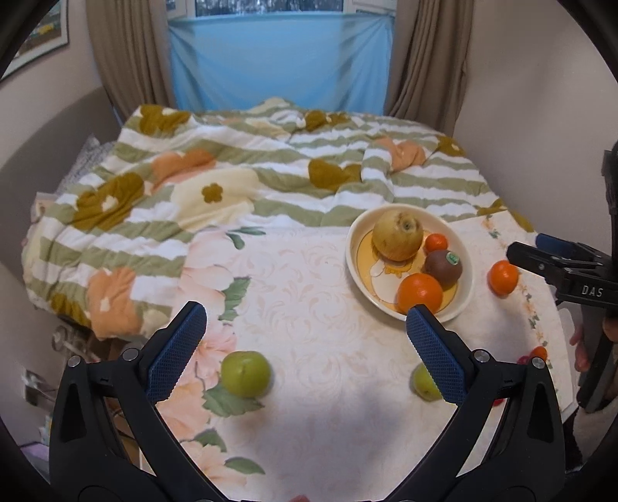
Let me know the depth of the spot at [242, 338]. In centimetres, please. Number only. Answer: 25.7
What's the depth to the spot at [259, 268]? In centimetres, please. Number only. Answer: 32.3
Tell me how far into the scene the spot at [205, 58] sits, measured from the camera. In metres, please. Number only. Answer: 1.014
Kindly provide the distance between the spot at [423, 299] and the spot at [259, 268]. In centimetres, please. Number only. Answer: 21.6
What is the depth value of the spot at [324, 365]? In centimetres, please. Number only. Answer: 24.0
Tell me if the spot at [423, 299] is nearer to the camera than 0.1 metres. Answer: no
